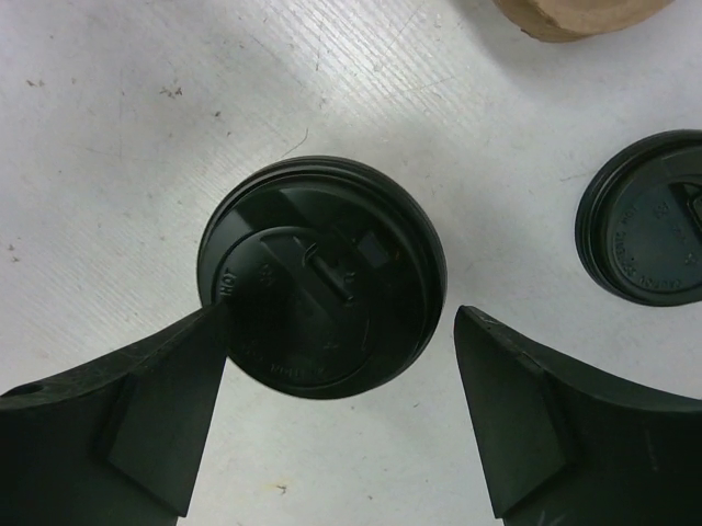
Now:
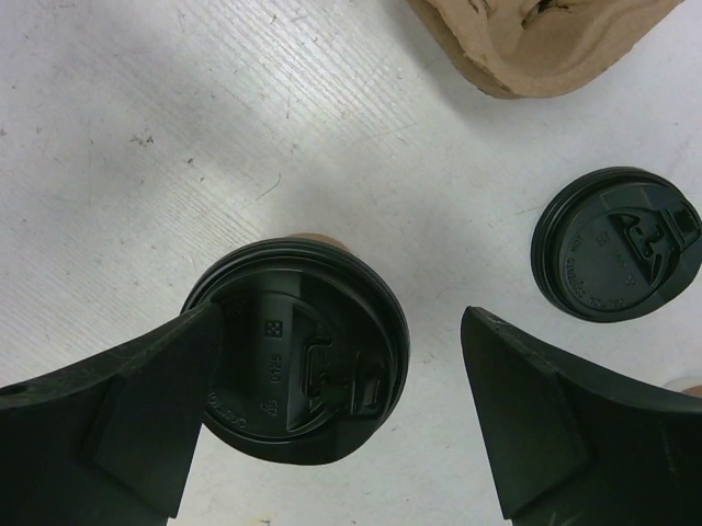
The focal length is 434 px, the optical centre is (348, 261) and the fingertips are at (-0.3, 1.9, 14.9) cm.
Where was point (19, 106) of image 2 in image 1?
[56, 56]
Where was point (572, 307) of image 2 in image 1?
[619, 286]
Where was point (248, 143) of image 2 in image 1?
[276, 96]
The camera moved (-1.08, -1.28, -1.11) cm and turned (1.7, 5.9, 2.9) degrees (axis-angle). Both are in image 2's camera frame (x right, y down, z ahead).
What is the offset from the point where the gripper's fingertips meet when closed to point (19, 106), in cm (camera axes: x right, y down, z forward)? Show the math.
Match in image 1: (56, 56)
Lens distortion: small
Corrected for the turn = (56, 56) rotated by (-1.7, -5.9, -2.9) degrees = (-20, 73)
Shift in x = -20 - 19 = -39 px
Pixels from centre = -20 - 348 = -368 px
Depth = (focal length * move right - pixels from centre * move ahead) / shift = (434 * (-1.08) - (-368) * (-1.11)) / (-39) = (-468.72 - 408.48) / (-39) = -877.2 / (-39) = 22.5 cm
Right of the camera: about -17.4 cm
Down from the camera: about -8.2 cm
Offset = (right, down, depth) - fingertips = (-17.4, -8.2, 22.5) - (-0.3, 1.9, 14.9) = (-17.1, -10.1, 7.6) cm
Would closing now pinch that exact spot? no
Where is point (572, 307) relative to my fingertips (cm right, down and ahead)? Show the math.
Match in image 1: (619, 286)
Lens distortion: small
Corrected for the turn = (619, 286) rotated by (-1.7, -5.9, -2.9) degrees = (562, 285)
Shift in y = 285 - 307 = -22 px
Pixels from centre = 285 - 261 = 24 px
Depth = (focal length * move down - pixels from centre * move ahead) / shift = (434 * (-1.28) - 24 * (-1.11)) / (-22) = (-555.52 - (-26.64)) / (-22) = -528.88 / (-22) = 24.0 cm
Right of the camera = (x - centre x) * depth / focal length = (572 - 348) * 24.0 / 434 = 12.4 cm
Down from the camera = (y - centre y) * depth / focal length = (307 - 261) * 24.0 / 434 = 2.5 cm
Offset = (right, down, depth) - fingertips = (12.4, 2.5, 24.0) - (-0.3, 1.9, 14.9) = (12.7, 0.6, 9.1) cm
Would closing now pinch that exact spot? no
